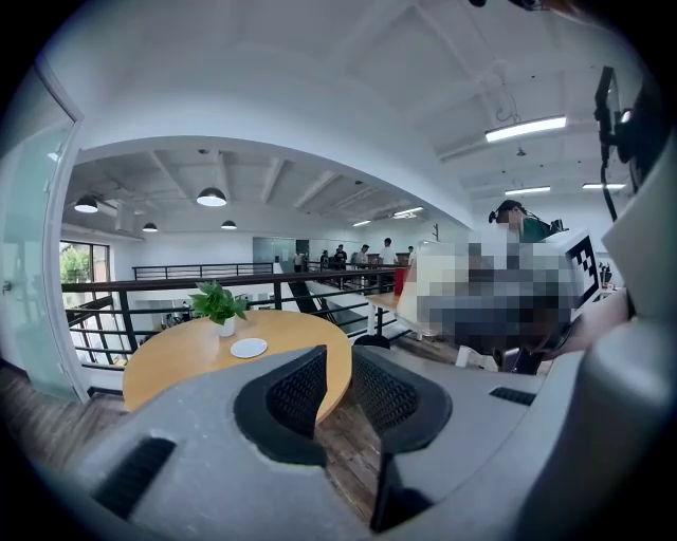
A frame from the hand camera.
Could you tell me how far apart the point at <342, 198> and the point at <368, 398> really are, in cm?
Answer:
604 centimetres
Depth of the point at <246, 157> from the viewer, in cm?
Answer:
324 centimetres
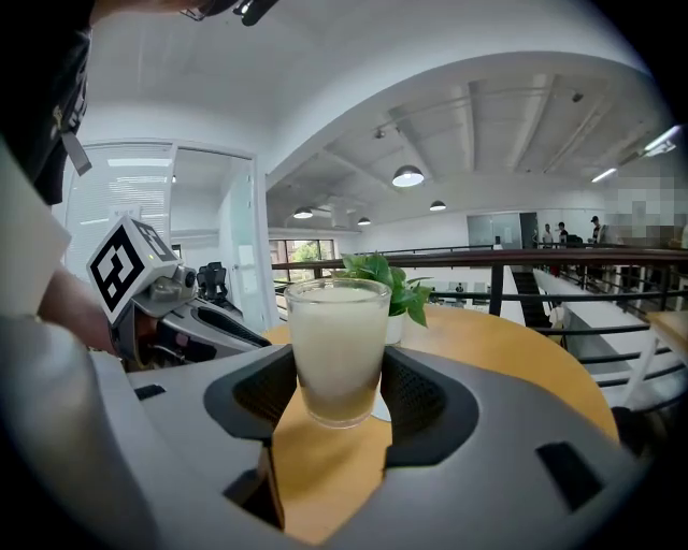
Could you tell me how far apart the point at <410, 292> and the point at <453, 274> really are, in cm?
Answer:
550 centimetres
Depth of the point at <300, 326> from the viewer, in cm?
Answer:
7 centimetres
